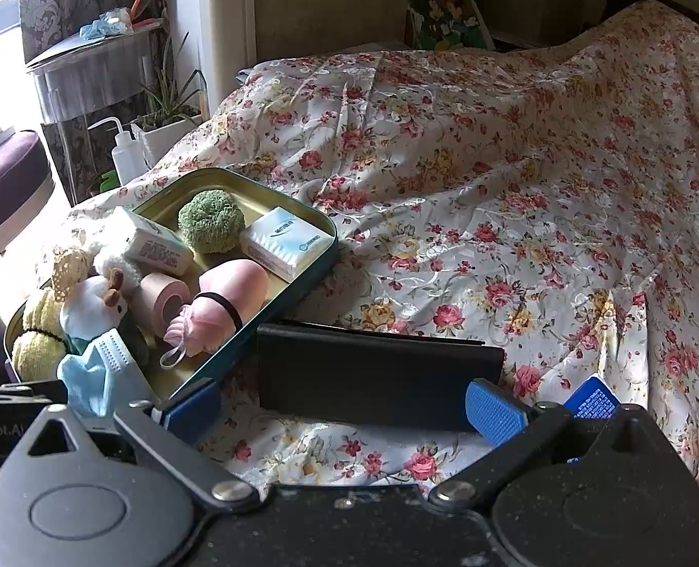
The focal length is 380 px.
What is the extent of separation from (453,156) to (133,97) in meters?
0.758

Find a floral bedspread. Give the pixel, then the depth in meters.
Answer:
(490, 182), 0.407 meters

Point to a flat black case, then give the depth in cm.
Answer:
[377, 378], 24.4 cm

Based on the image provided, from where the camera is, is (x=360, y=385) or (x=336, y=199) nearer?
(x=360, y=385)

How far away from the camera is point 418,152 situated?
15.59 inches

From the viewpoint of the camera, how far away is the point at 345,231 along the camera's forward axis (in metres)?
0.365

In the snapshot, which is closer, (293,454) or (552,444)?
(552,444)

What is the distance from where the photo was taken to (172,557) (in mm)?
37

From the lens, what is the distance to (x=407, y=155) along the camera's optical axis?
394 mm

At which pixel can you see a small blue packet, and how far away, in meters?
[592,401], 0.202 meters

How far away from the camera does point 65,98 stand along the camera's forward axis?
1.883 ft

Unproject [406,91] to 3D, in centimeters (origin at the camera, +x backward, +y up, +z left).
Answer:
(-42.8, 23.8, -7.1)

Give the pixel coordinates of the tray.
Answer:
[214,376]

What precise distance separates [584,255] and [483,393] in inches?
12.61

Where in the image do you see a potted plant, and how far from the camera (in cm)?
(168, 116), 62.7 cm

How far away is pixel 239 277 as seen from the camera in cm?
28.6

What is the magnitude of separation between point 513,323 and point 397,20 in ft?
2.106

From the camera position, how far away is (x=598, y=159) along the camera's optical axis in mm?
476

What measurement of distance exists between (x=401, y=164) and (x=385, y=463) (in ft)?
0.969

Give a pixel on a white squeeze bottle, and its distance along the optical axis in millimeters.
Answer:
(124, 154), 598 millimeters

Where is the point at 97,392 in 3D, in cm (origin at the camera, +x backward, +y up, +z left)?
(-19.9, -6.9, 16.1)

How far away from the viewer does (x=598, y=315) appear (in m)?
0.296
